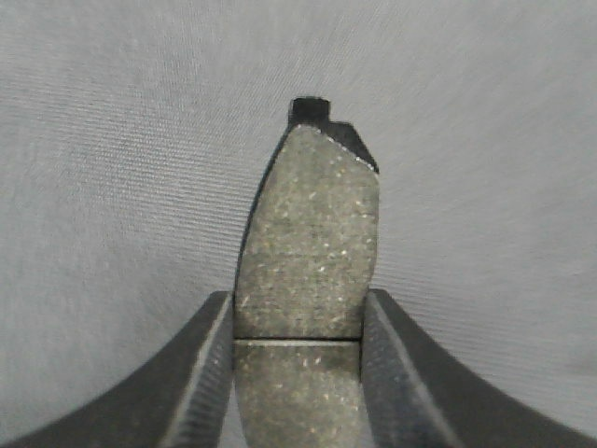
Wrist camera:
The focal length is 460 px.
Tell me how far into the scene the spot at pixel [470, 250] sits, measured from the camera. -> 8.5 inches
Depth of the spot at pixel [66, 231] from the viewer? -> 9.4 inches
The spot at pixel [272, 394] or the spot at pixel [402, 155], which one's closer? -> the spot at pixel [272, 394]
How far into the scene is the spot at pixel [381, 235], counting from the camera? -> 8.7 inches
How far is the spot at pixel [272, 394] to the spot at pixel [470, 250]? -> 5.2 inches
If I'm looking through this camera, how far away is the spot at pixel [60, 385]? -> 8.7 inches
Tell me how far it is between the spot at pixel [60, 385] and the spot at pixel [129, 247]. -> 2.8 inches
